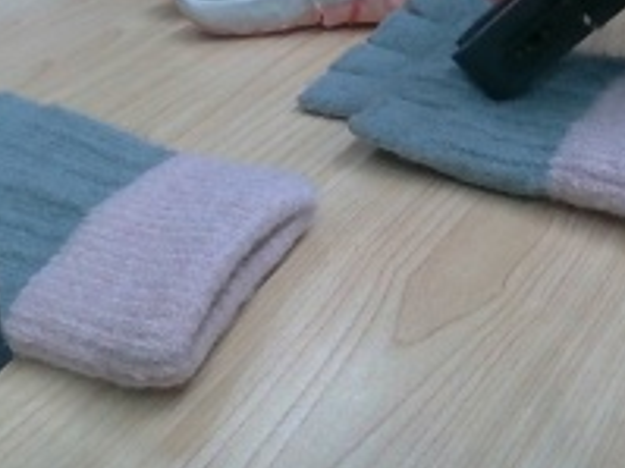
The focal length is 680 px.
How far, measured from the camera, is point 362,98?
0.820 ft

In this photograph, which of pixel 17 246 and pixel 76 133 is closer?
pixel 17 246

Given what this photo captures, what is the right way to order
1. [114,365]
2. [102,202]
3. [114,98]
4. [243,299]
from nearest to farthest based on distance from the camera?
[114,365] → [243,299] → [102,202] → [114,98]

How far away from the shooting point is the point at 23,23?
1.164ft

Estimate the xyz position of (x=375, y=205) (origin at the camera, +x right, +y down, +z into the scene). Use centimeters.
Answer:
(1.9, -0.9, 21.5)

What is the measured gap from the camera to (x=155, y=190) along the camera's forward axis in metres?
0.195

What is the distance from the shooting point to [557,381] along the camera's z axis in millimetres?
161

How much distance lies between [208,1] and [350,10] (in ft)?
0.212

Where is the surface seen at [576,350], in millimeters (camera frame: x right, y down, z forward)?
(62, 27, 168)

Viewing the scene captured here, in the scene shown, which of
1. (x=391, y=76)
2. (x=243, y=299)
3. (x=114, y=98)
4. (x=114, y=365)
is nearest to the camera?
(x=114, y=365)

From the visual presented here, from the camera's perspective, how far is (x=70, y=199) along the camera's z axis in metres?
0.209

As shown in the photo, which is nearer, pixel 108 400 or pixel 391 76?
pixel 108 400

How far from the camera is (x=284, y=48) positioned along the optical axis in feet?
1.009

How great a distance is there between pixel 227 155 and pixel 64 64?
0.401 feet

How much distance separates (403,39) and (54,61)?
6.46 inches

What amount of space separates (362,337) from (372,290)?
1.7cm

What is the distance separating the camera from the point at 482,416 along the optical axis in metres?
0.154

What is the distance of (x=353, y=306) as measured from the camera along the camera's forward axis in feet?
0.597

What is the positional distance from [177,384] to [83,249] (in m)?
0.047

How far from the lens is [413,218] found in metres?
0.209

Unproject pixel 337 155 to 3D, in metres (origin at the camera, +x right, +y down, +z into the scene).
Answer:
(0.008, -0.028, 0.238)

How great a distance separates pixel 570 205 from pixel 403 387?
87 millimetres

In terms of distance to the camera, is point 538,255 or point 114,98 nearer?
point 538,255
